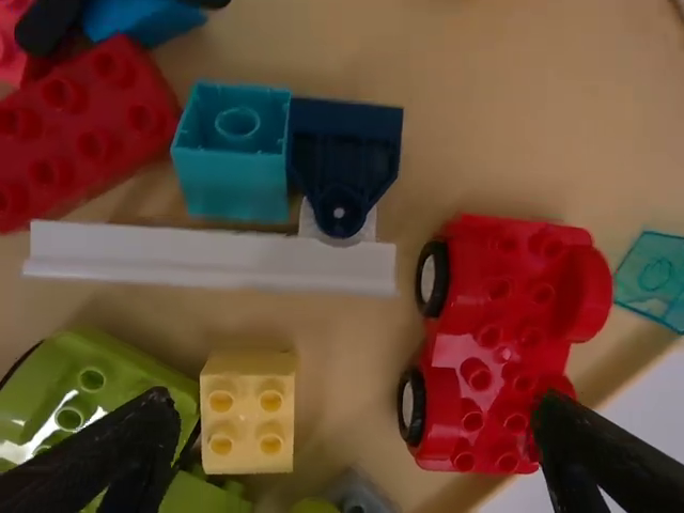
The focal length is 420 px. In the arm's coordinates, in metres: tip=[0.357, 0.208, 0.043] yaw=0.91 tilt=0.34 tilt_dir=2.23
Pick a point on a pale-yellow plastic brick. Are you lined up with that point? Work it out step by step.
Pale-yellow plastic brick: at (247, 416)
Where the gripper would land: (337, 326)
Error right in the image ≈ -0.033 m
Error up in the image ≈ -0.026 m
Image right, in the arm's axes = (cos(yaw), sin(yaw)) = (cos(0.91), sin(0.91)) = (0.614, 0.790)
Image up, in the arm's axes = (-sin(yaw), cos(yaw)) = (-0.790, 0.614)
Move = error right · image right + error up · image up = -0.033 · (0.614, 0.790) + (-0.026) · (-0.790, 0.614) = (0.000, -0.042) m
Target = tip + move = (0.357, 0.208) + (0.000, -0.042) = (0.357, 0.166) m
Distance to move = √(0.000² + (-0.042)²) = 0.042 m
Lined up (within 0.02 m)? 0.042 ≥ 0.02, so no
